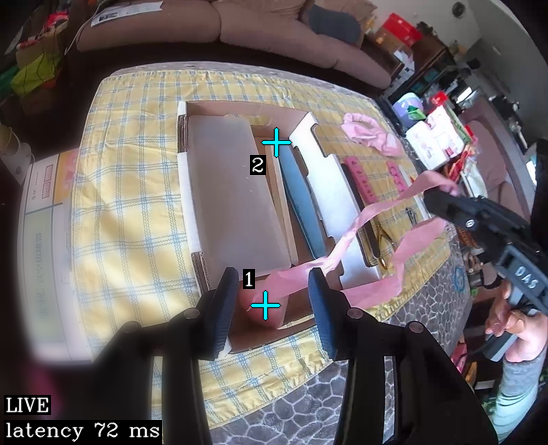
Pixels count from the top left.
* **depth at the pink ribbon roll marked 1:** 7in
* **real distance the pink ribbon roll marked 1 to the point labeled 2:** 8in
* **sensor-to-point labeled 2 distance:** 11in
